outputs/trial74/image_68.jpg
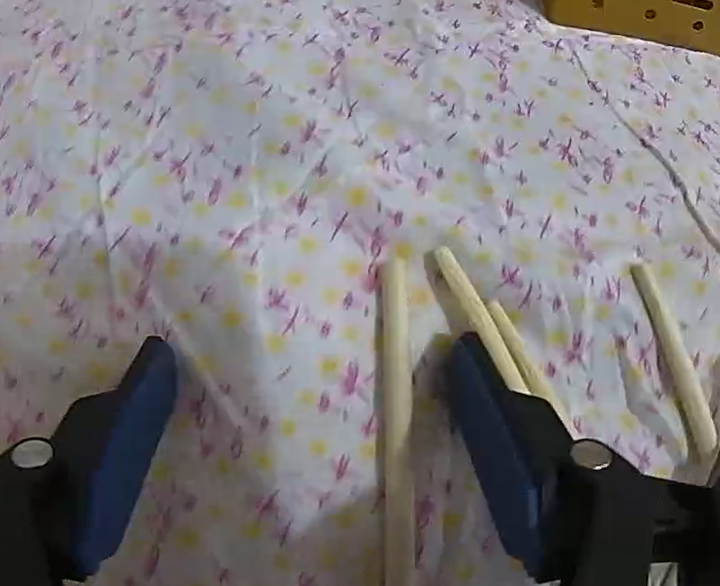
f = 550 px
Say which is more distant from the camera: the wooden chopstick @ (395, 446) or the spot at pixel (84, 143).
the spot at pixel (84, 143)
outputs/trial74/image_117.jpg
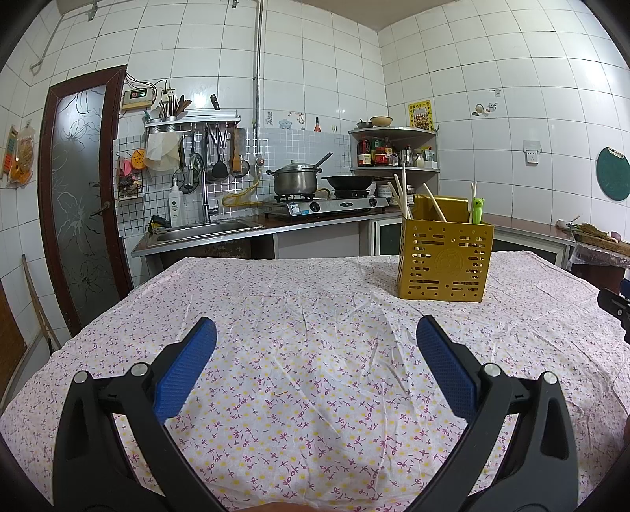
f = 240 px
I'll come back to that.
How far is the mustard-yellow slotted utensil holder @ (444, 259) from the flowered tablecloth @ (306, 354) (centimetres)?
25.2cm
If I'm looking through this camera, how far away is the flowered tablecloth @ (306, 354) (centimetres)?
25.5cm
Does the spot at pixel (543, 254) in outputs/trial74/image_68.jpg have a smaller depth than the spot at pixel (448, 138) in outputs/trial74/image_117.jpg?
yes
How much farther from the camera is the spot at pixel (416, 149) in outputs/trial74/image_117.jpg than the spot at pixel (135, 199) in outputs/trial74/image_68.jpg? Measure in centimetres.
159.9cm
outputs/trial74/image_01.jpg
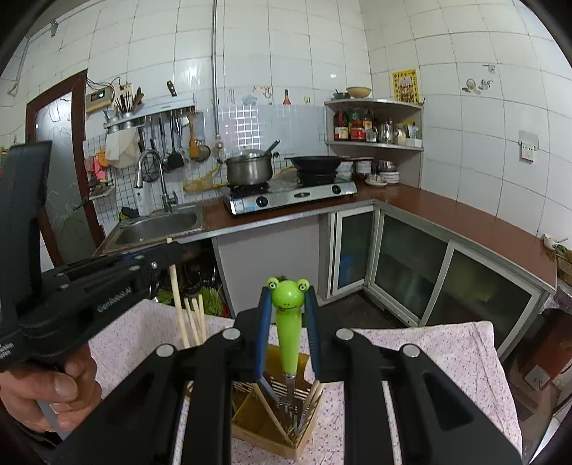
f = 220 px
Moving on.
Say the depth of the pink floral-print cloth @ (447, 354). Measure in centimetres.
29.5cm
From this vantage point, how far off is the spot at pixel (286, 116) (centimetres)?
139.4cm
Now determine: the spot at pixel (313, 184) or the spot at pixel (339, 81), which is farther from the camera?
the spot at pixel (339, 81)
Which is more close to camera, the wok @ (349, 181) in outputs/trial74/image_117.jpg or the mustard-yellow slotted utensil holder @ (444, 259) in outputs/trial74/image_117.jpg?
the mustard-yellow slotted utensil holder
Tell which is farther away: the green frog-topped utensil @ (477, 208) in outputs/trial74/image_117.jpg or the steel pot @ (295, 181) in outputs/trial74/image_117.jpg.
the steel pot
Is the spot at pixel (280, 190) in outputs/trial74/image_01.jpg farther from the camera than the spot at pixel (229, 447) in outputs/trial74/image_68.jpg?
yes
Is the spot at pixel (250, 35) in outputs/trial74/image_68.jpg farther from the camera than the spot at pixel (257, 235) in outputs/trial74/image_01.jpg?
no
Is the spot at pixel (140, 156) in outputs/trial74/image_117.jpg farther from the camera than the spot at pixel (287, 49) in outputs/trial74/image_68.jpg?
yes
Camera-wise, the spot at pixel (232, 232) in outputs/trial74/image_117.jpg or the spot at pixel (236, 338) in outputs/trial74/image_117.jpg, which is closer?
the spot at pixel (236, 338) in outputs/trial74/image_117.jpg
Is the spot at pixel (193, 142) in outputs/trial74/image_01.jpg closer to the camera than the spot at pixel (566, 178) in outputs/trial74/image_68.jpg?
no
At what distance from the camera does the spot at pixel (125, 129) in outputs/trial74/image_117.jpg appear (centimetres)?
97.1cm
